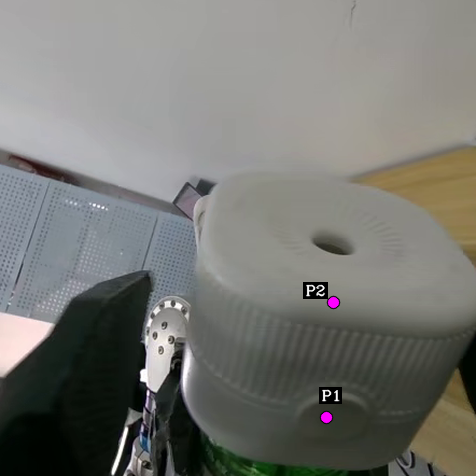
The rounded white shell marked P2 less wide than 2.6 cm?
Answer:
No.
